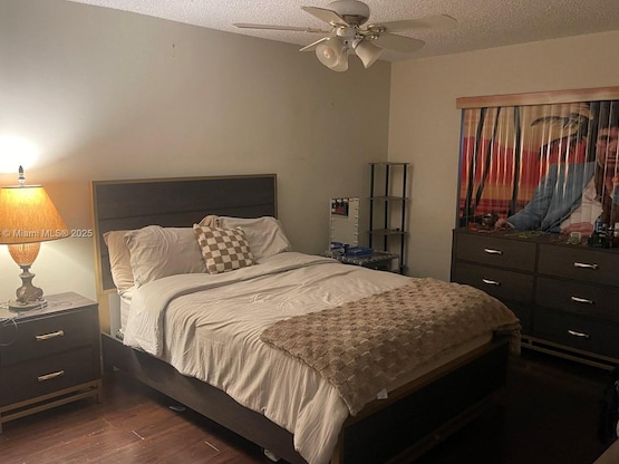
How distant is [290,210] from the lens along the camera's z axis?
4.56 metres

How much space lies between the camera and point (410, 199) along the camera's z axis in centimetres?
519

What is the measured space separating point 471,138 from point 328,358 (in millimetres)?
3164

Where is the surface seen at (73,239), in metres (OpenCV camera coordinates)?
(-1.47, 0.05, 3.31)

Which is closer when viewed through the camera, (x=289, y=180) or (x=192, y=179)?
(x=192, y=179)

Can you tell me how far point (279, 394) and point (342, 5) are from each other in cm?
171

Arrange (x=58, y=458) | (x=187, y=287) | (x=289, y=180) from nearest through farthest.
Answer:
1. (x=58, y=458)
2. (x=187, y=287)
3. (x=289, y=180)

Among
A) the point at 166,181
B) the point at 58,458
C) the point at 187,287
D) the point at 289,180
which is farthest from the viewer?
the point at 289,180

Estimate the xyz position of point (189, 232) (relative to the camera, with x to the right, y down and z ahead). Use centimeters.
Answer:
(-81, 0, 356)

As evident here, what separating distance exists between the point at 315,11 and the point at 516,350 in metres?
2.18

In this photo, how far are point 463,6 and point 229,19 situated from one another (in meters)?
1.50

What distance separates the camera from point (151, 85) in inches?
140

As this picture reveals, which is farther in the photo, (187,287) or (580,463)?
(187,287)

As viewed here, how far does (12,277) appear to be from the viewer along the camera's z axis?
3097mm

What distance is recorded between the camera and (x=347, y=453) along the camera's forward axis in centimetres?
215

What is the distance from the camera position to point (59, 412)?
299cm

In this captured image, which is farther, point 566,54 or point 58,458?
point 566,54

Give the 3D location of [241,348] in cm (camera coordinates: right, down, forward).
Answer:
(-31, 53, 243)

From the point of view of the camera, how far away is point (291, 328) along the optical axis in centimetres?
243

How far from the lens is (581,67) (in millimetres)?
3991

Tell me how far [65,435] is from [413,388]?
5.94 ft

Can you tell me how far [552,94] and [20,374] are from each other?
13.4ft

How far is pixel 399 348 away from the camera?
2.36 m
